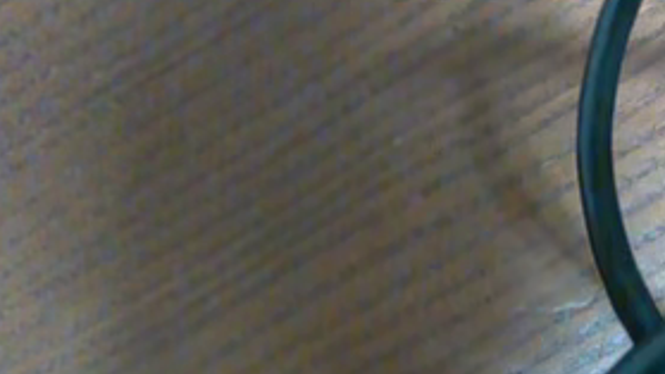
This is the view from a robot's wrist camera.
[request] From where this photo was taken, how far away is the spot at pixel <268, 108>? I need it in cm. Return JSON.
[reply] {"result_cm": 13.3}
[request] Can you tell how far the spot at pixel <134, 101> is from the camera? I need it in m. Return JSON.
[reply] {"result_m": 0.137}
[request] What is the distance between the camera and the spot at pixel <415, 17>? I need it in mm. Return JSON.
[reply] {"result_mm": 129}
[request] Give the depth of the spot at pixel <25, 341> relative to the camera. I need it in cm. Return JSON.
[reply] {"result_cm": 13.8}
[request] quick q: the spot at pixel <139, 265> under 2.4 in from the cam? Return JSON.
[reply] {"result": false}
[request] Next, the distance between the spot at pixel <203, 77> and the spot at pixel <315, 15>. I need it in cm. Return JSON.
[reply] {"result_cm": 2.1}
